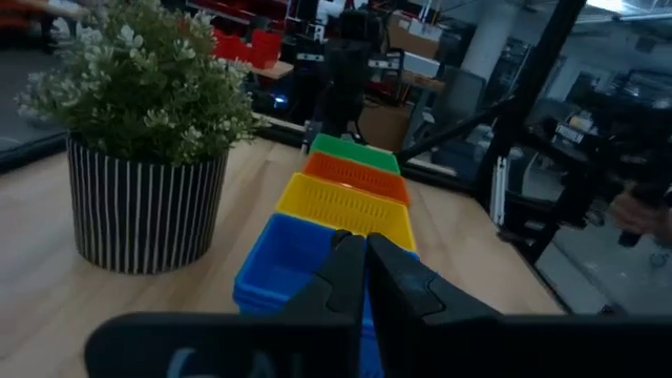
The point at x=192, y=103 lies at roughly 26.3 centimetres from the camera.
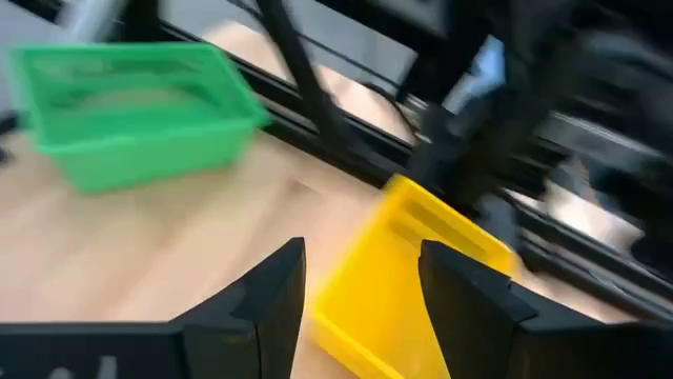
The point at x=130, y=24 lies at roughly 30.9 centimetres from the camera.
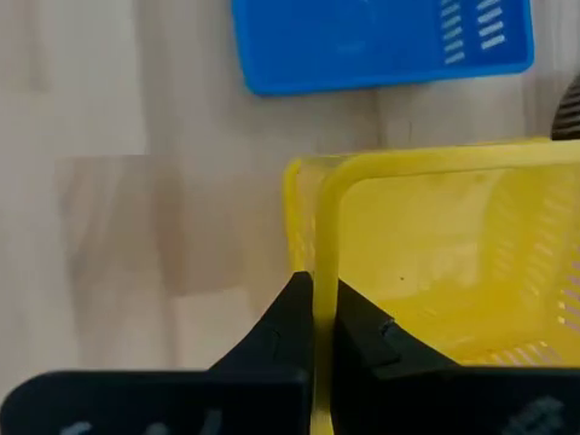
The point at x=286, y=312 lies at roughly 7.9 centimetres from the camera.
